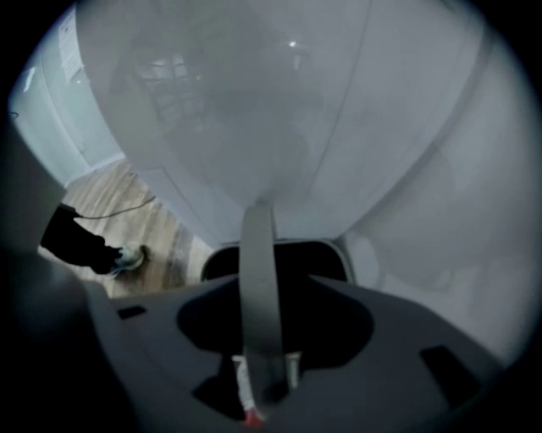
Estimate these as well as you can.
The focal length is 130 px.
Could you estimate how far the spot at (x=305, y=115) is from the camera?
roughly 70 mm
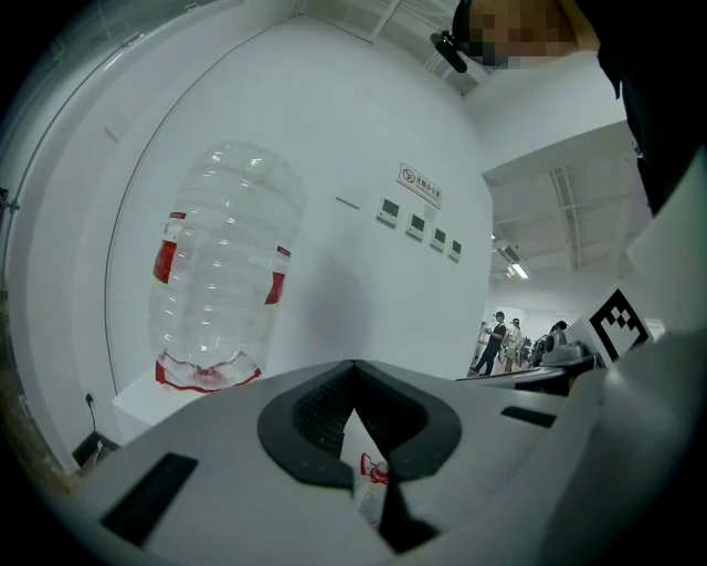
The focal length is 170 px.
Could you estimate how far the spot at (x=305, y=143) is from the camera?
roughly 469 mm
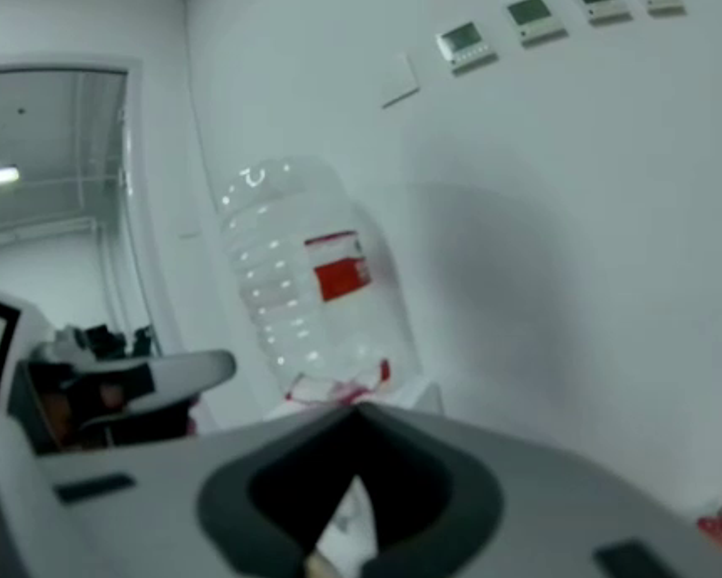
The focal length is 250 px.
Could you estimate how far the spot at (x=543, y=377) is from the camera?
roughly 397 mm
